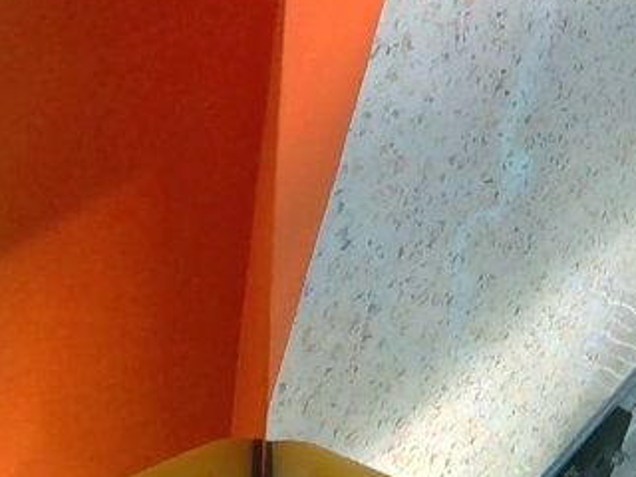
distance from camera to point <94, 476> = 5 inches
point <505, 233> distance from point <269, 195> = 5 inches
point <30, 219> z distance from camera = 4 inches
